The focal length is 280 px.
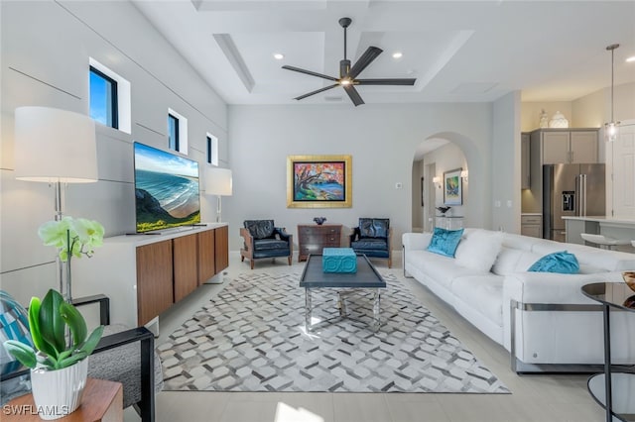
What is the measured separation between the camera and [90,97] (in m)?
2.56

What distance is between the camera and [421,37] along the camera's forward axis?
3.79 meters

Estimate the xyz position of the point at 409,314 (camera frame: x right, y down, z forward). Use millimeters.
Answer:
(974, 1100, 2959)

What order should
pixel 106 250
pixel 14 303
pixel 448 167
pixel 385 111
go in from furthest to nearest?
pixel 448 167
pixel 385 111
pixel 106 250
pixel 14 303

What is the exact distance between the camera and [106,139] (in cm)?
260

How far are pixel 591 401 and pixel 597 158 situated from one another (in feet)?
18.5

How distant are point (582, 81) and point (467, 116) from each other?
1830mm

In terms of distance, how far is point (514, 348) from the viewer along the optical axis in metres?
1.91

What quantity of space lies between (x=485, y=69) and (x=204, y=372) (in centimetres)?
546

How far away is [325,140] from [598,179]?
16.8 ft

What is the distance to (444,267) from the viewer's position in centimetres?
310

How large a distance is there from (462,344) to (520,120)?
16.1ft

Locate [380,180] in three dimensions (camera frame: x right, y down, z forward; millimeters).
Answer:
(1390, -668, 6152)

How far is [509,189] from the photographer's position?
17.8 ft

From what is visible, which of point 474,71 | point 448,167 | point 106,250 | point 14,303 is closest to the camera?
point 14,303

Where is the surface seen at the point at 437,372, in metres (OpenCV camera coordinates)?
(0.85, 1.15, 1.97)

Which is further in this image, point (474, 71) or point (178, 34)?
point (474, 71)

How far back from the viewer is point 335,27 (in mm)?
3281

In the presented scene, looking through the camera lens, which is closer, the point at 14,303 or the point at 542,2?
the point at 14,303

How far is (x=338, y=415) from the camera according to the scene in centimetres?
159

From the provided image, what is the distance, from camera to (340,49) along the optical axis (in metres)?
3.82

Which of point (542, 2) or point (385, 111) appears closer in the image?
point (542, 2)

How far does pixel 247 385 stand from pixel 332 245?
3877mm
